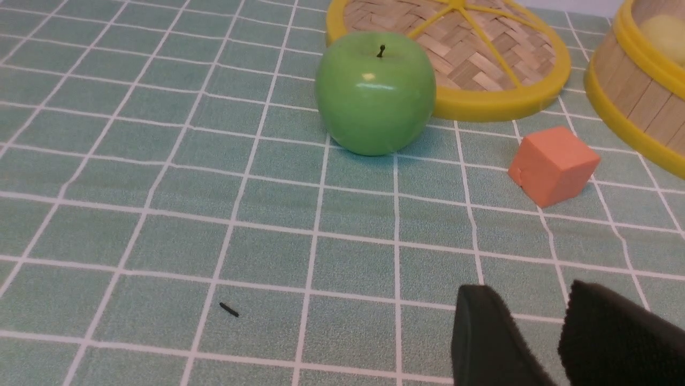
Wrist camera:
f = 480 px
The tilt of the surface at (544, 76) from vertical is 79 deg.
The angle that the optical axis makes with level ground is 46 deg.
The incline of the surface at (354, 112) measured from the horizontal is 80 deg.
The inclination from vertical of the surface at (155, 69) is 90 deg.
